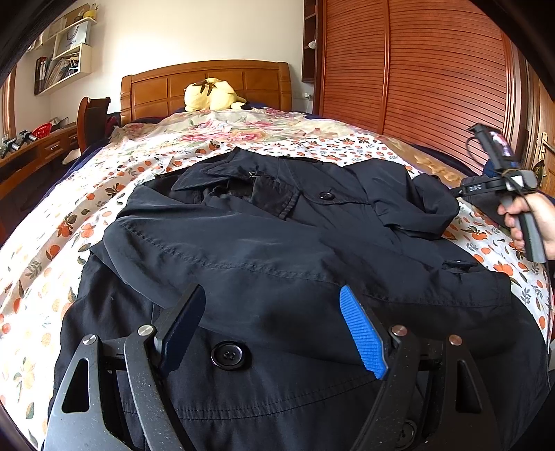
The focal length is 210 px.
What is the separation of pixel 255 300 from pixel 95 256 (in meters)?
0.20

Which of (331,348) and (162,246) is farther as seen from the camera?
(162,246)

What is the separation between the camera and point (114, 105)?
108.1 cm

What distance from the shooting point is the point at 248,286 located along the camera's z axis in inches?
6.71

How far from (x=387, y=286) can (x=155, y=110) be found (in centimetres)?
169.4

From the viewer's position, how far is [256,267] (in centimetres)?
18.7

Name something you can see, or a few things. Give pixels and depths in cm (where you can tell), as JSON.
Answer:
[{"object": "wooden headboard", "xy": [202, 70], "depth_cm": 118.2}, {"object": "slatted wooden wardrobe", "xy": [434, 80]}, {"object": "desk", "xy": [31, 153]}, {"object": "big button", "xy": [227, 355], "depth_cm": 12.7}, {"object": "large black coat", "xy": [278, 250], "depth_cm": 20.8}]

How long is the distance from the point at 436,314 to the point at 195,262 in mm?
227

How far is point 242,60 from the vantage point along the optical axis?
1241mm

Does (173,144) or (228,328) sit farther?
(173,144)

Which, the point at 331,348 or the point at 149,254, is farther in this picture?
the point at 149,254

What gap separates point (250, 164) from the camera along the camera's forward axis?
402mm

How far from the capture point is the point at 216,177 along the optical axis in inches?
13.99

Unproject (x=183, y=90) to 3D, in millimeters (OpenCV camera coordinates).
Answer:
(-655, -1054, 1201)

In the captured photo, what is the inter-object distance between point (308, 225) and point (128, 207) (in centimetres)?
25.1

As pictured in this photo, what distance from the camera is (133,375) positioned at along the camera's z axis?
45 millimetres

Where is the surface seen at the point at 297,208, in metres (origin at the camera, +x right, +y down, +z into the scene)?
(0.035, -0.036, 0.303)

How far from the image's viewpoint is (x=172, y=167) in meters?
0.45
